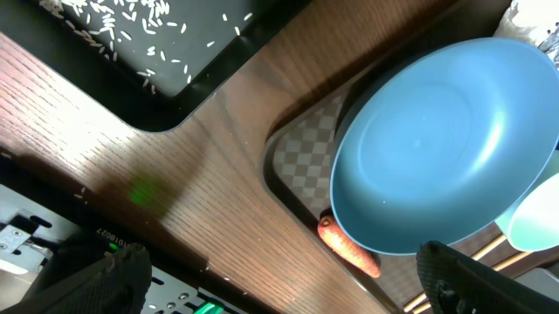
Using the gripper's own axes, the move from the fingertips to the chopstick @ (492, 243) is 28 centimetres right, 20 centimetres down and 22 centimetres forward.
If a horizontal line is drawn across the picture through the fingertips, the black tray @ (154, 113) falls above it.
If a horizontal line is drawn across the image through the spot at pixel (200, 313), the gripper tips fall above it.
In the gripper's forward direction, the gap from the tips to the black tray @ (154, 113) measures 12 centimetres.
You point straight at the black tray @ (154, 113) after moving 9 centimetres left and 1 centimetre up.
